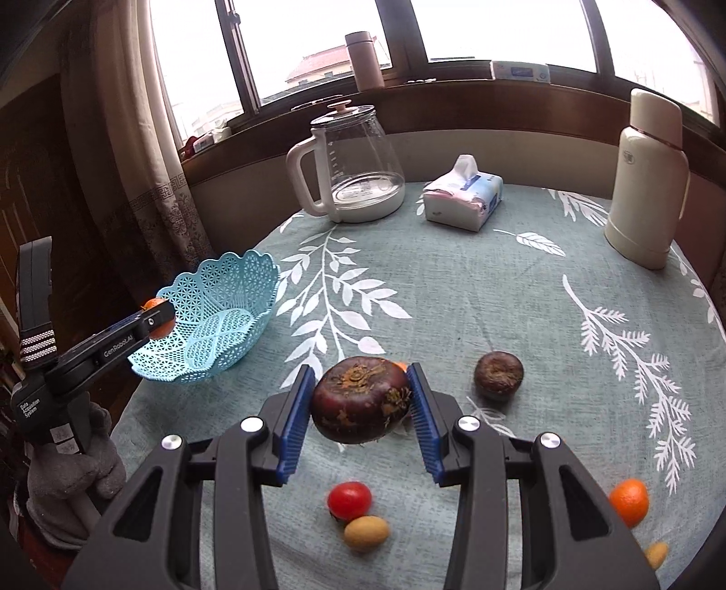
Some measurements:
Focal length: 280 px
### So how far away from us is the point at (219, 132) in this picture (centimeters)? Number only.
73.5

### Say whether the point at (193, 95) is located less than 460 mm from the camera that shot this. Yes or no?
No

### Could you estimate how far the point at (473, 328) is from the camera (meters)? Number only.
0.252

